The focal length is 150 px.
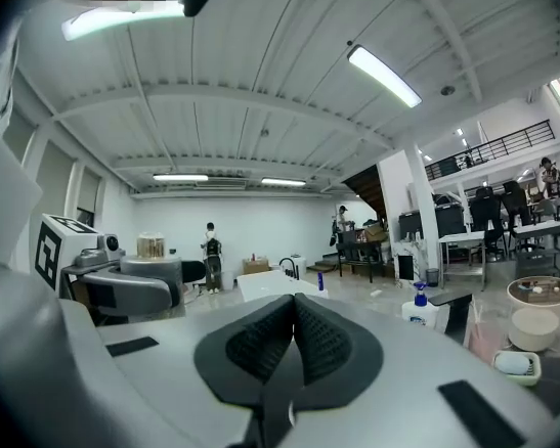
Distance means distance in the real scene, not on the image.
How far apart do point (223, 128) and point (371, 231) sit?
391.0 cm

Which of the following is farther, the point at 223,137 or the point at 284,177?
the point at 284,177

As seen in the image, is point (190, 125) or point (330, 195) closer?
point (190, 125)

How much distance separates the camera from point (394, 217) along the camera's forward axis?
3176mm

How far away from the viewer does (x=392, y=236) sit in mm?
3099

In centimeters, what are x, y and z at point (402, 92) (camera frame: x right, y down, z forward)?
(149.0, -162.4, 118.5)

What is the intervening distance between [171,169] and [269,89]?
3.026 meters

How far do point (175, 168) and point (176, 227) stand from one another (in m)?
2.022

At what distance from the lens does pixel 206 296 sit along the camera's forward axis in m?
3.490

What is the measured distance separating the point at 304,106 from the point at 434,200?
357.6 cm

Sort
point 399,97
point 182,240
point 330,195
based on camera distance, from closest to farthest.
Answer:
1. point 399,97
2. point 182,240
3. point 330,195

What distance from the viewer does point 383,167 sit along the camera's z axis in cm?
328.8

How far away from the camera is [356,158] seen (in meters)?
3.609

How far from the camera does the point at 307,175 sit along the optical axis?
4.036 metres

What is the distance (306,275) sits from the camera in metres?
4.712

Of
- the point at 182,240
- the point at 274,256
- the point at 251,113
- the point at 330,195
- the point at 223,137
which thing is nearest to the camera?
the point at 251,113

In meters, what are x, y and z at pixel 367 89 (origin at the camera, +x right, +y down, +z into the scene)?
(1.210, -1.924, 1.552)

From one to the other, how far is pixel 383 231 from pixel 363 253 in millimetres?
785

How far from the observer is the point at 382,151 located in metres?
2.934

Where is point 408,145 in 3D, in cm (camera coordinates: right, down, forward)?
(265.7, -161.5, 235.7)

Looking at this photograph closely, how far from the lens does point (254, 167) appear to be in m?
3.521

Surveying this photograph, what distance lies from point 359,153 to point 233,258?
4677 mm

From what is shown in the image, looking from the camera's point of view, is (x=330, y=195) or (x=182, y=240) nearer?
(x=182, y=240)
